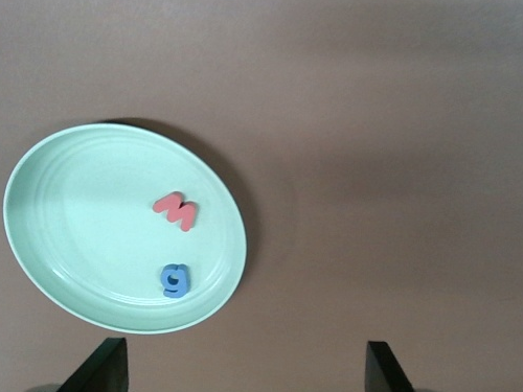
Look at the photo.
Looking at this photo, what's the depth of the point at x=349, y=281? 369 millimetres
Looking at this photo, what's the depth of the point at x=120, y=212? 347 millimetres
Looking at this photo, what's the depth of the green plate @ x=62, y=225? 355 millimetres
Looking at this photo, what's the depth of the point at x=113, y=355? 139 millimetres
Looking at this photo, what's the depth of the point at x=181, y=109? 312 millimetres
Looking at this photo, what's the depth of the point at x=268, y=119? 312 millimetres
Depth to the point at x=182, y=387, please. 441 millimetres
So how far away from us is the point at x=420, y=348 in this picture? 399 millimetres
